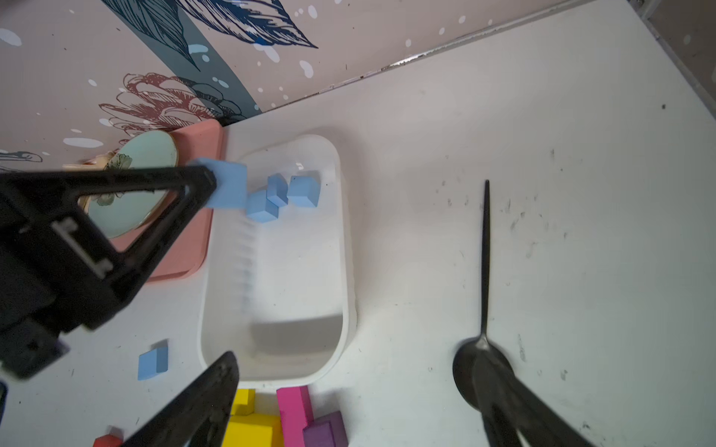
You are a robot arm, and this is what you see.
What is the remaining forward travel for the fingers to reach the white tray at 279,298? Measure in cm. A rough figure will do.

18

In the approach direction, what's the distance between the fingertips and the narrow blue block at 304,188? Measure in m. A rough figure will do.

0.24

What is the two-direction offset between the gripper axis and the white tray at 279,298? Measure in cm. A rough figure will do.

left: 10, down: 13

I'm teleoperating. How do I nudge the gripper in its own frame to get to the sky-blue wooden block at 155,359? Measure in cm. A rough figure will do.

left: 26, down: 20, forward: 15

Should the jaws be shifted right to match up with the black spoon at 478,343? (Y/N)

Y

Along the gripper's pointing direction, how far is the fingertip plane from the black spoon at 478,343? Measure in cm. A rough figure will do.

10

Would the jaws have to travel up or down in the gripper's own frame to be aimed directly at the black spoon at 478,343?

down

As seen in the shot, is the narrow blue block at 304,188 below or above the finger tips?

above

